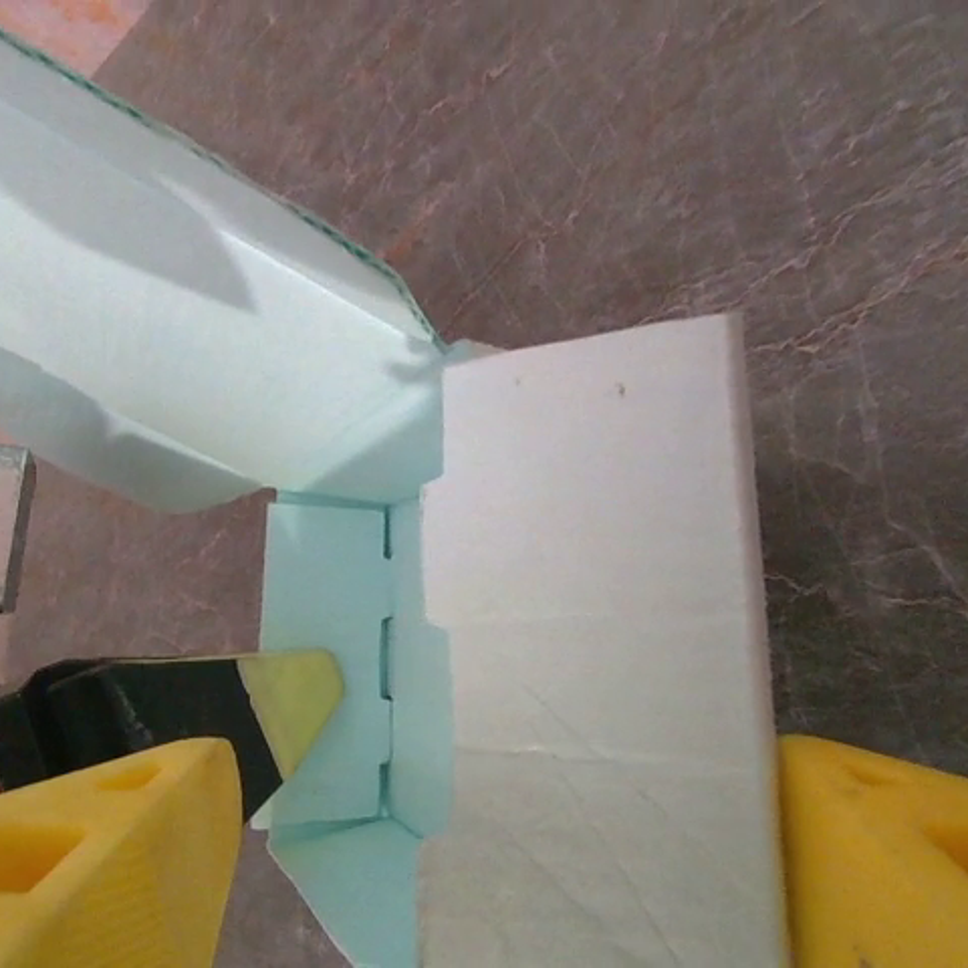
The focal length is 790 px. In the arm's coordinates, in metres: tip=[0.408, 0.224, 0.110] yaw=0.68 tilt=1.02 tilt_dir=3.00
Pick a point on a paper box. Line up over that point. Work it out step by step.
Paper box: pixel (513, 535)
Spot straight below the gripper: (499, 774)
Error right in the image ≈ 0.007 m
Error up in the image ≈ 0.028 m
Image right, in the arm's axes = (cos(yaw), sin(yaw)) = (cos(0.68), sin(0.68)) = (0.778, 0.629)
Image up, in the arm's axes = (-sin(yaw), cos(yaw)) = (-0.629, 0.778)
Move = error right × image right + error up × image up = 0.007 × (0.778, 0.629) + 0.028 × (-0.629, 0.778) = (-0.012, 0.026) m
Target = tip + move = (0.408, 0.224) + (-0.012, 0.026) = (0.396, 0.250) m
Length of the move = √((-0.012)² + 0.026²) = 0.029 m
Already lined up (within 0.02 m)? 0.029 ≥ 0.02, so no
